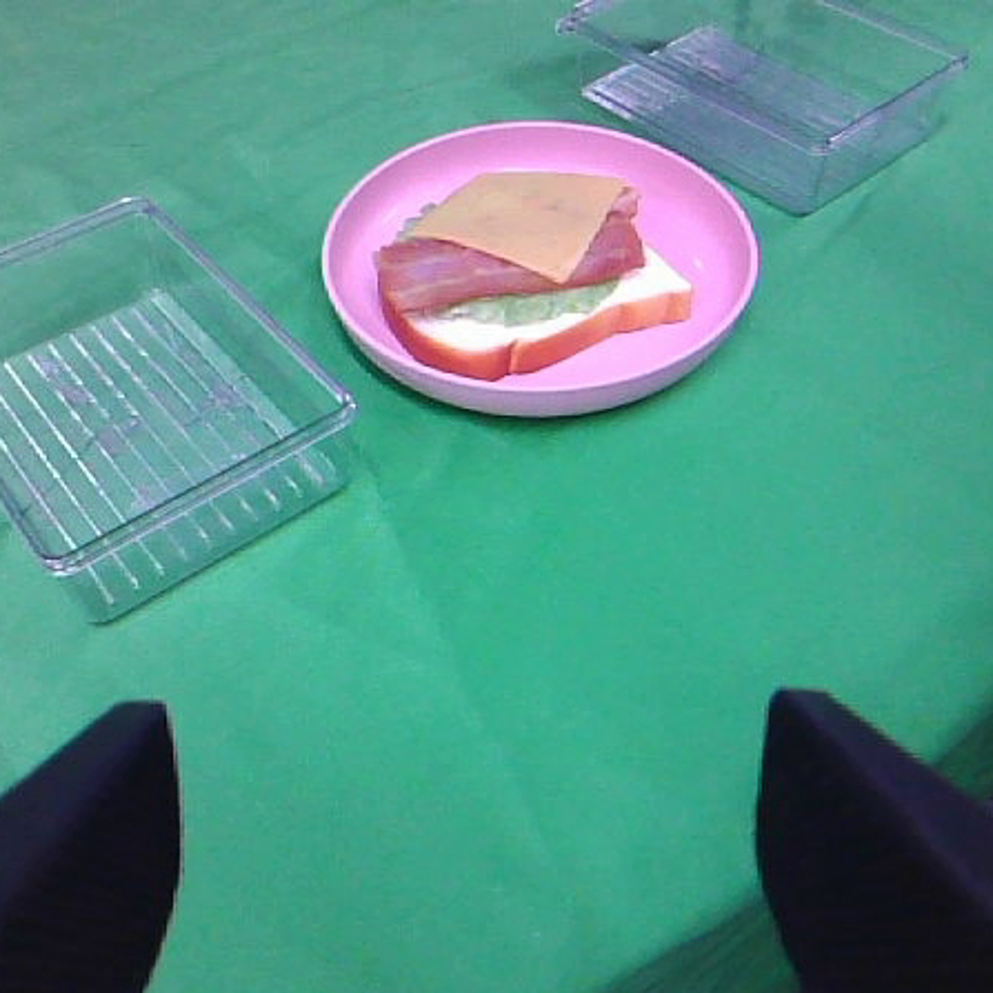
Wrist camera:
Input: Which way must you shift to be aligned with the bread slice at 649,298: left or right?
[A] right [B] left
Output: A
Input: How far is the bread slice at 649,298 in front of your fingers, counting only the direction they point?
[A] 124.4 cm [B] 71.8 cm [C] 41.5 cm
Output: C
Input: Which direction, left or right, aligns the end effector with the sandwich at 520,272?
[A] left [B] right
Output: B
Input: Along the gripper's pointing direction, how far is the fingertip plane from the sandwich at 520,272?
[A] 23.5 cm [B] 41.6 cm
Output: B
